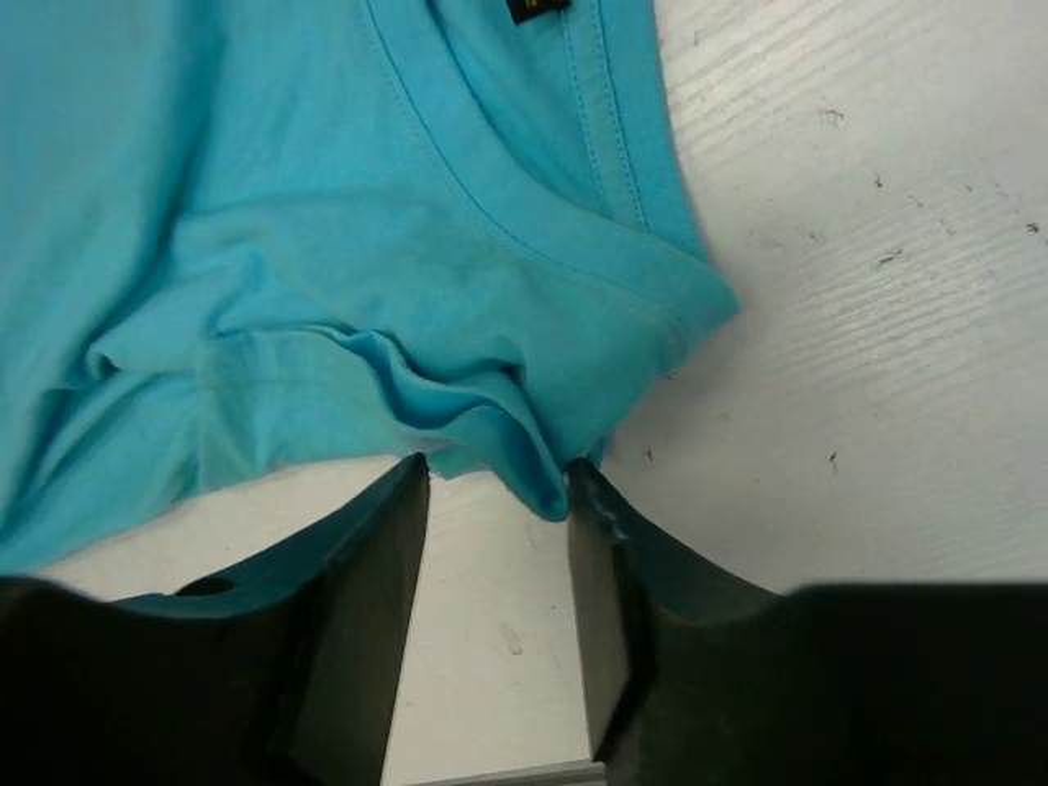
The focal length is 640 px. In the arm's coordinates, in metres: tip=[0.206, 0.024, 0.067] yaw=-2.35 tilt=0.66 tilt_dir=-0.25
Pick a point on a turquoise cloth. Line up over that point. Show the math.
Turquoise cloth: pixel (311, 230)
Spot straight below the gripper: (552, 421)
Error right in the image ≈ -0.083 m
Error up in the image ≈ 0.050 m
Image right, in the arm's axes = (cos(yaw), sin(yaw)) = (cos(-2.35), sin(-2.35)) = (-0.703, -0.711)
Image up, in the arm's axes = (-sin(yaw), cos(yaw)) = (0.711, -0.703)
Move = error right × image right + error up × image up = -0.083 × (-0.703, -0.711) + 0.050 × (0.711, -0.703) = (0.094, 0.024) m
New position = tip + move = (0.206, 0.024) + (0.094, 0.024) = (0.300, 0.048) m
Distance to move = √(0.094² + 0.024²) = 0.097 m
Lined up before moving (within 0.02 m)? 0.097 ≥ 0.02, so no
